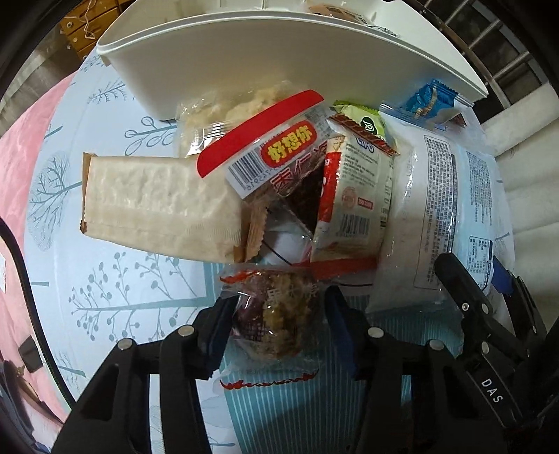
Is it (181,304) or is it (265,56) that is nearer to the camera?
(265,56)

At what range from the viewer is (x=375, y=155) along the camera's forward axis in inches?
3.72

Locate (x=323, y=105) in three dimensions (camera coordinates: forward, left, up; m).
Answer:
(0.086, -0.021, 0.061)

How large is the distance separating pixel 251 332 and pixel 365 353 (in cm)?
5.2

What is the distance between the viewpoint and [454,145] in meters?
0.100

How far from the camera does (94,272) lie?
0.365ft

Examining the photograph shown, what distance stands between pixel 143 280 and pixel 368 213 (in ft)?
0.450

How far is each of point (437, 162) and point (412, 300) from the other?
3.35 inches

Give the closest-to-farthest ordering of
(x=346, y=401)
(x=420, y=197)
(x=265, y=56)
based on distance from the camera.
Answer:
(x=265, y=56)
(x=420, y=197)
(x=346, y=401)

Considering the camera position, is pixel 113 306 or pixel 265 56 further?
pixel 113 306

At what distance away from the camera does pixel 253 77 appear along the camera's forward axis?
94mm

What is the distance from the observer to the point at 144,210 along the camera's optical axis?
9.3cm

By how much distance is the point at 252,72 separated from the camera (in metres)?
0.090

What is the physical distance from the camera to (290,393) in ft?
0.388

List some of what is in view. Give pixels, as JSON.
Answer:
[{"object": "clear-wrapped brown cake", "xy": [276, 325]}]

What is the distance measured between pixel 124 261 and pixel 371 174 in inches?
6.15

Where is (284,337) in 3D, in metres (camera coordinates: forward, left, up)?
(0.094, -0.003, -0.048)

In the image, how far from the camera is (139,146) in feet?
0.420
